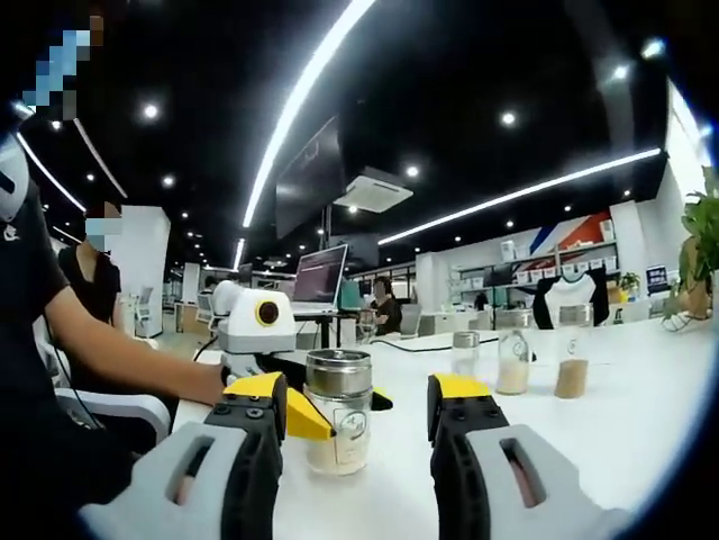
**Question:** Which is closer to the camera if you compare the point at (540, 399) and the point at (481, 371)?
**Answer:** The point at (540, 399)

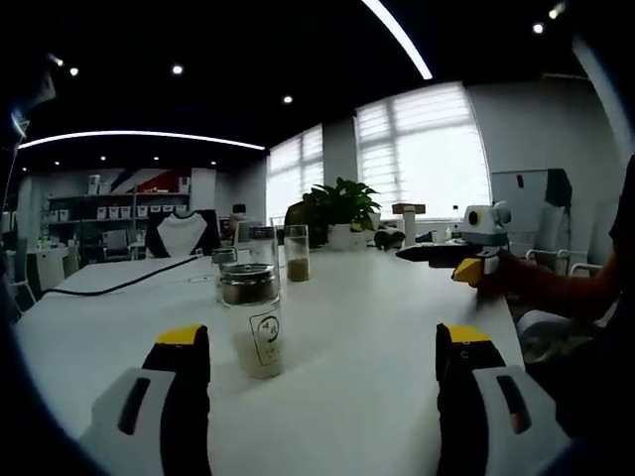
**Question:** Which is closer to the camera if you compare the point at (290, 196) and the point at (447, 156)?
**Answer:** The point at (447, 156)

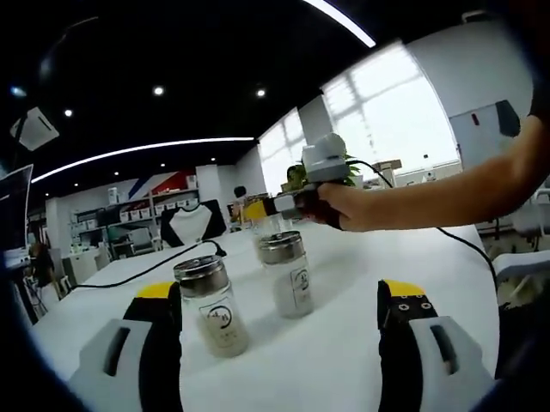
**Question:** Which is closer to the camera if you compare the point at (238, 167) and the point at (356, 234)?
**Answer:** The point at (356, 234)

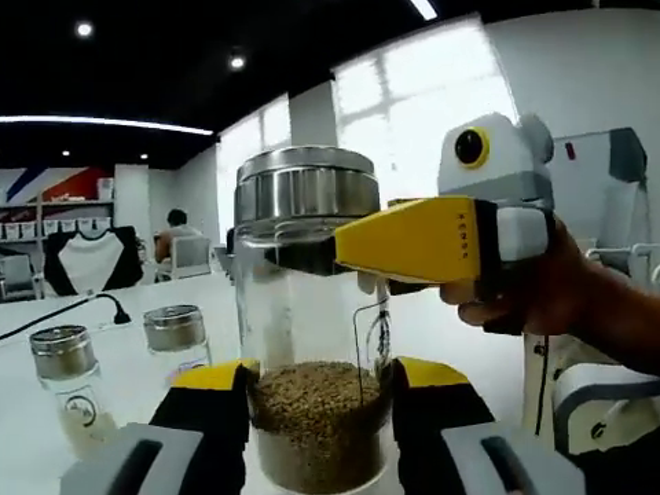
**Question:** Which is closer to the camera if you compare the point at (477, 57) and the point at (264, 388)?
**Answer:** The point at (264, 388)

